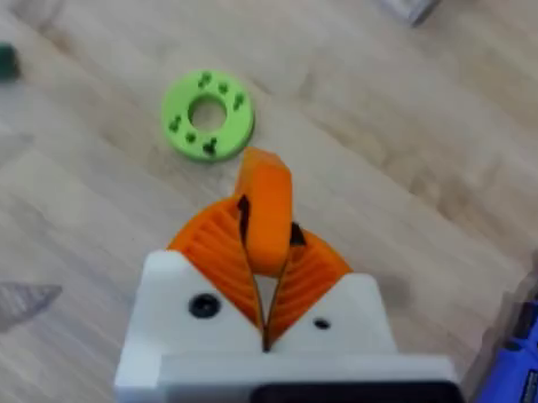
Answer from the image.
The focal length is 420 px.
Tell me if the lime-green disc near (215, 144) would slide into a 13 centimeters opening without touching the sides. yep
